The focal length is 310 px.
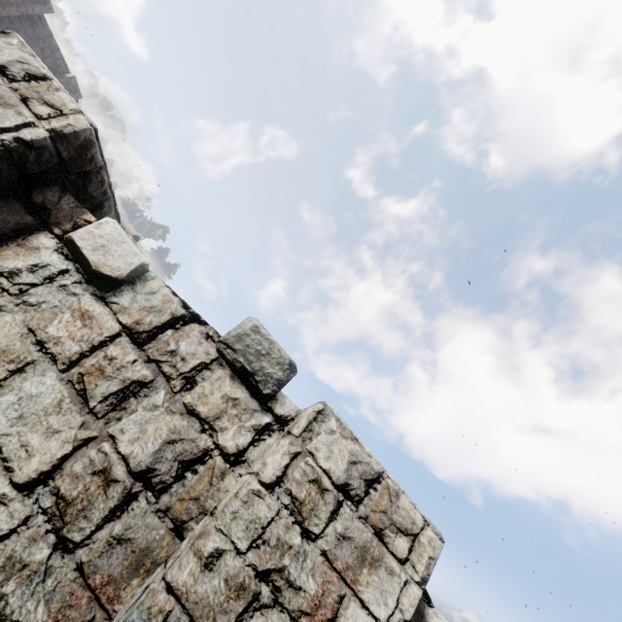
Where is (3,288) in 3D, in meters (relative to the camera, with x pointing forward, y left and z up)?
(2.26, 2.23, 0.17)

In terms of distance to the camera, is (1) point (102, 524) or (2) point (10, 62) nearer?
(1) point (102, 524)

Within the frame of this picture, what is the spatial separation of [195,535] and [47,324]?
5.87 feet

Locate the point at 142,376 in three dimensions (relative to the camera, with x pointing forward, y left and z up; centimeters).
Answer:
(232, 126, -49)

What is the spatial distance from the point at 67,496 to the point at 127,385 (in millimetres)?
710

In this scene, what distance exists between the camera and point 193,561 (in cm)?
167

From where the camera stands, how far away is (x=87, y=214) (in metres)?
2.71

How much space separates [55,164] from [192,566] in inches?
126

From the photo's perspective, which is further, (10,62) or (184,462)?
(10,62)

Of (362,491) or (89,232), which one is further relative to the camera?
(89,232)

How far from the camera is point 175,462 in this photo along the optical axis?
85.1 inches

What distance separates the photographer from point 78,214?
2680mm

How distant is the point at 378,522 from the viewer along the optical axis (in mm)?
2074

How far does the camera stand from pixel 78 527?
186cm

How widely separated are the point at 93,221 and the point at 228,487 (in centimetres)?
246

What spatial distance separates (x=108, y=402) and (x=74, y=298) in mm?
863

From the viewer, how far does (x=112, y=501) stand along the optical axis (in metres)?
1.96

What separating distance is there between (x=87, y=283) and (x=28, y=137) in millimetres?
1186

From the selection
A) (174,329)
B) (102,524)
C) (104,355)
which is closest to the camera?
(102,524)

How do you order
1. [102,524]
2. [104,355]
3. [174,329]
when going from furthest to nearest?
[174,329] → [104,355] → [102,524]

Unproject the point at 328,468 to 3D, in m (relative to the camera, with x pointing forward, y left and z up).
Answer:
(2.11, -0.12, -1.07)

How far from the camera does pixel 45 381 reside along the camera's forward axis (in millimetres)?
2107

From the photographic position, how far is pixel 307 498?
1.99 metres
